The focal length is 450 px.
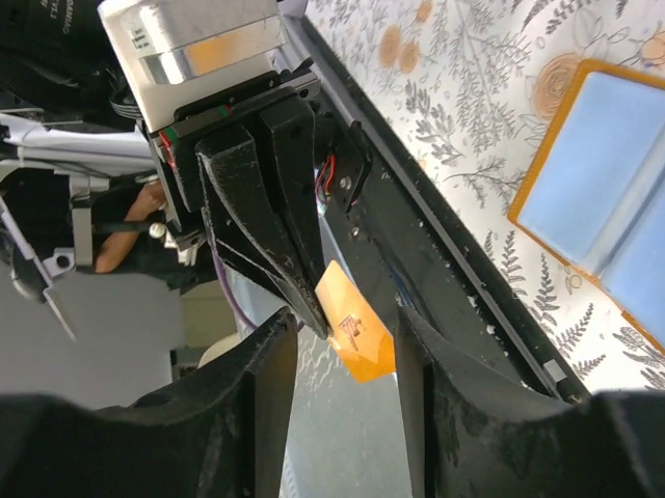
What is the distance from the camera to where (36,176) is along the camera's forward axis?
2.645ft

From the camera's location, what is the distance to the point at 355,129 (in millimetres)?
483

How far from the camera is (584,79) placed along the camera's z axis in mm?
245

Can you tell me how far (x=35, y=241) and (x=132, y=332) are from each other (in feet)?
4.618

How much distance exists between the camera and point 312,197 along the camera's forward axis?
0.219 meters

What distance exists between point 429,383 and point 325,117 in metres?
0.481

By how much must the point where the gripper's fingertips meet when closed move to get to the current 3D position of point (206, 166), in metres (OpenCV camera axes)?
(-0.054, -0.052, 0.030)

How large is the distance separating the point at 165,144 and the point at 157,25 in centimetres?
5.3

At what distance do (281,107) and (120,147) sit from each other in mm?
653

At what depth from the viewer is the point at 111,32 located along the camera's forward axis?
14.8 cm

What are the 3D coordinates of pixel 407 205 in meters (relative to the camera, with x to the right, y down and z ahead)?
(0.068, -0.039, 0.404)

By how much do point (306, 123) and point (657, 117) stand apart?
0.545ft

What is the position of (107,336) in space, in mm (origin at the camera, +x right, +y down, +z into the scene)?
(-1031, 404, 2083)

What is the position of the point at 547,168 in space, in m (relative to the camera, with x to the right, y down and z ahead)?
(0.127, -0.048, 0.262)

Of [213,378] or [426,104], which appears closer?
[213,378]

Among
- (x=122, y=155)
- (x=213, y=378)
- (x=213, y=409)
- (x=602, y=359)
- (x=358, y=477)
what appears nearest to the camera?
(x=213, y=409)

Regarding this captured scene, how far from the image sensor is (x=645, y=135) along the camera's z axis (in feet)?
0.690

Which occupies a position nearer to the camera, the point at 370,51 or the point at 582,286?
the point at 582,286

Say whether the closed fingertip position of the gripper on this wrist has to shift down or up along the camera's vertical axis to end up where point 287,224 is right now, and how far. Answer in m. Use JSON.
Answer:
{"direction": "up", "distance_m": 0.032}

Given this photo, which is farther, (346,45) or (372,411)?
(346,45)

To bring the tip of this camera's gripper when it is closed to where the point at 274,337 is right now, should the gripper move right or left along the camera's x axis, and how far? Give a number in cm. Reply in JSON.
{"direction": "left", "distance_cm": 1.8}

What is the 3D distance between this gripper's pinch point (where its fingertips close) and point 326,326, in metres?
0.084

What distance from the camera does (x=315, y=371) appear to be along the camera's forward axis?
1.911 feet

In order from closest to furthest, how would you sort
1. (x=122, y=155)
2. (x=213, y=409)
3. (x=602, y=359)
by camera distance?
(x=213, y=409), (x=602, y=359), (x=122, y=155)

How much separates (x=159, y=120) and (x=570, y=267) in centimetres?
22.6

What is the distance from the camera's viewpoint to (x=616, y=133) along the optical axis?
0.732 feet

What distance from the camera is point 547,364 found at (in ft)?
0.904
